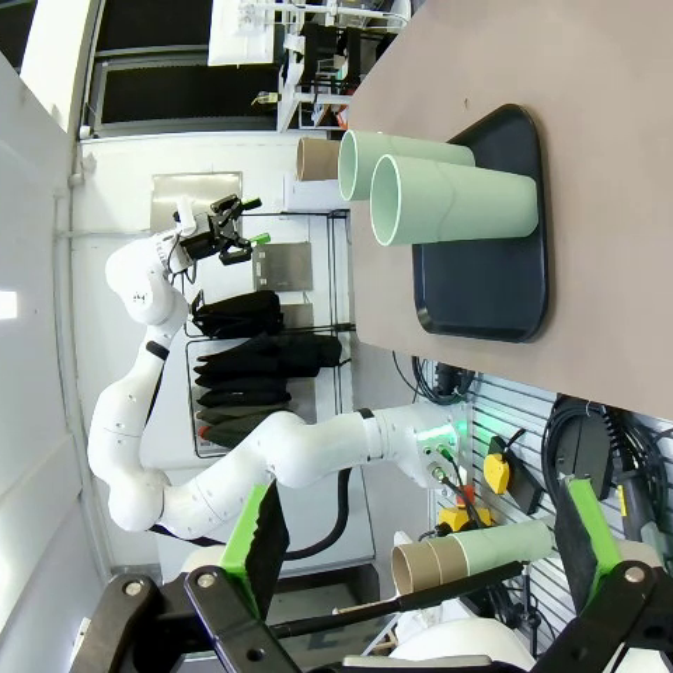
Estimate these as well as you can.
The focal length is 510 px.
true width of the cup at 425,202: 7.4 centimetres
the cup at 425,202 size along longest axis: 16.9 centimetres
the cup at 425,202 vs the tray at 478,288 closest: the cup
